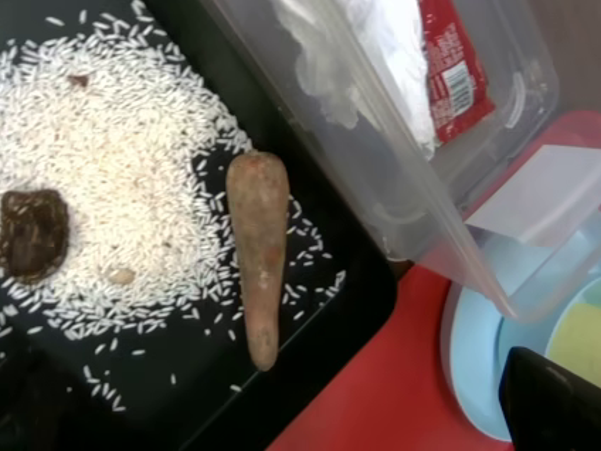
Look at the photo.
Give the distance from the end effector fingertips to the black tray seen at (197, 420). I need it in inches.
=> 7.8in
